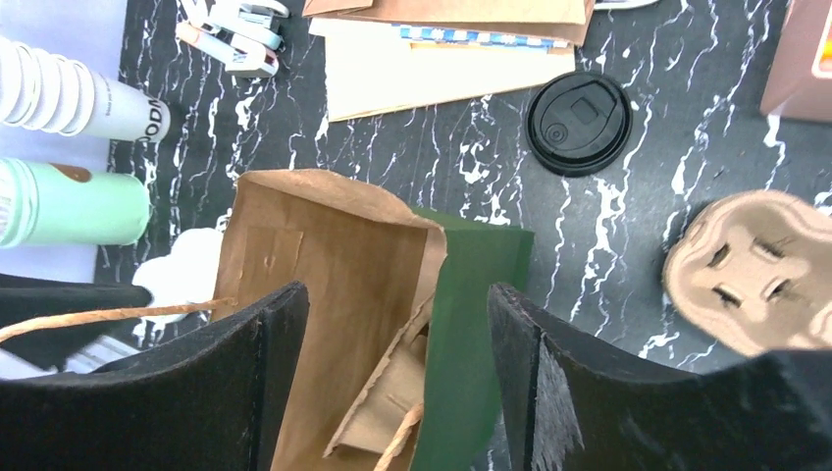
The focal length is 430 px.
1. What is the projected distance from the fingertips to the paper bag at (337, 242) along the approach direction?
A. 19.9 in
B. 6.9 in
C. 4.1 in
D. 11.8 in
C.
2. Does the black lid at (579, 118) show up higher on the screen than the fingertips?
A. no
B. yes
B.
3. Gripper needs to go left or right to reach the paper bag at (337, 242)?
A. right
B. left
B.
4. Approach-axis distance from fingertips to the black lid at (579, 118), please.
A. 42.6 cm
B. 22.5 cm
B.
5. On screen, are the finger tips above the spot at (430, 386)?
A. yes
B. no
A.
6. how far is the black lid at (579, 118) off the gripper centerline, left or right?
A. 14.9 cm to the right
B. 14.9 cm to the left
A.
